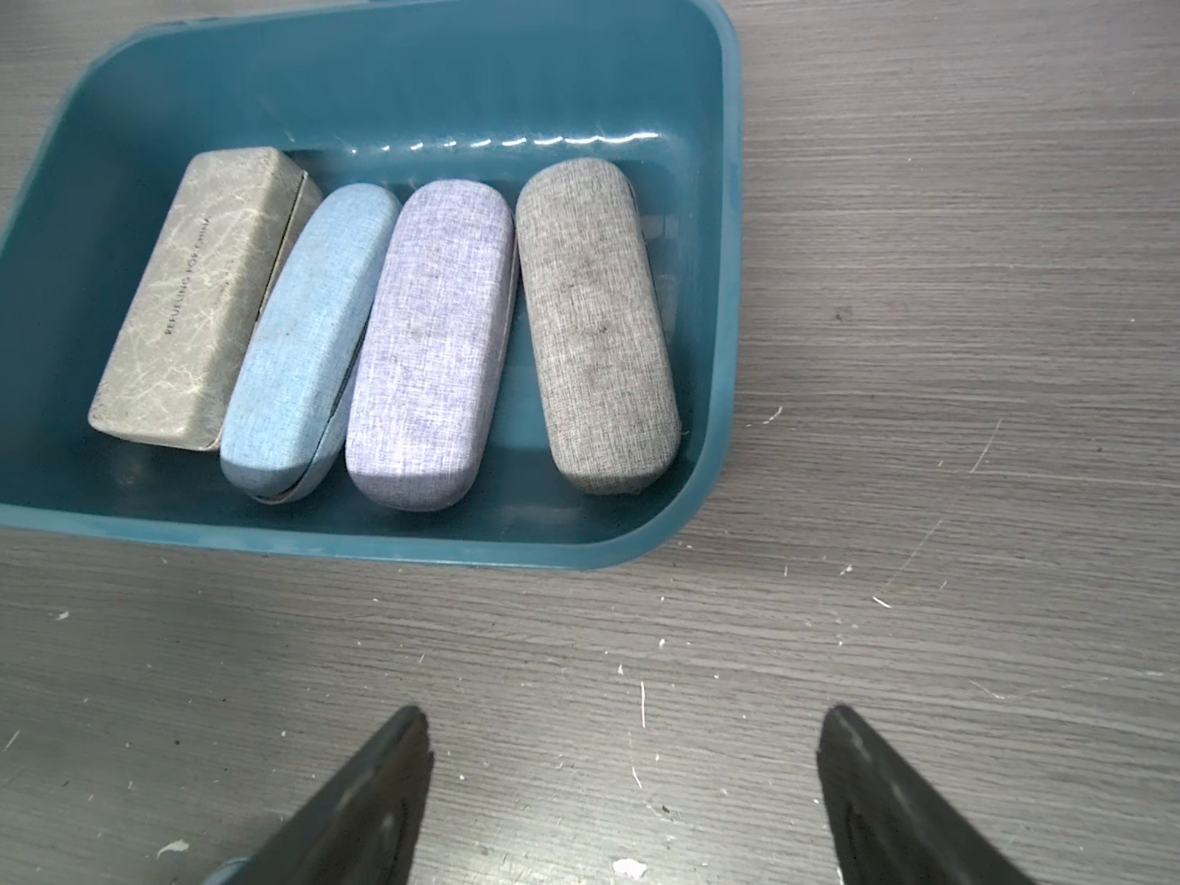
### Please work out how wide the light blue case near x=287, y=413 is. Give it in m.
About 0.050 metres, judging by the image.

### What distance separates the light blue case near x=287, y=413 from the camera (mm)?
The depth is 219 millimetres.

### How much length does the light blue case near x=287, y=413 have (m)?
My estimate is 0.146 metres.

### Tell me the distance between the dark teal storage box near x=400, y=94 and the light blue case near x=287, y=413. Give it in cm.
Close to 17.8 centimetres.

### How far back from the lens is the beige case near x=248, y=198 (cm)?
Around 25.4 centimetres.

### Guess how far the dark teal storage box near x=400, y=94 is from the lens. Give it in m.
0.274 metres, roughly.

